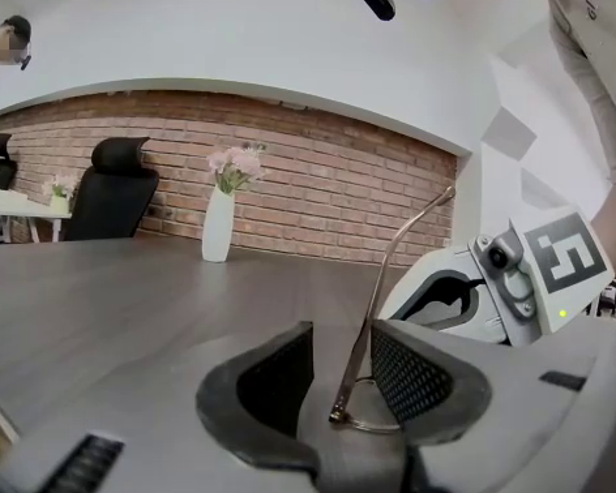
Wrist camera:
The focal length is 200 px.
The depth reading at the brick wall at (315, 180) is 85.9 centimeters.
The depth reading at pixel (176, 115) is 77.4 centimeters.
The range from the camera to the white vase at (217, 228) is 51.0 centimeters.
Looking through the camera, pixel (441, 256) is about 16.1 centimeters away.
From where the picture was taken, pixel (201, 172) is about 81.6 centimeters away.
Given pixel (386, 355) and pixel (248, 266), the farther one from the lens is pixel (248, 266).
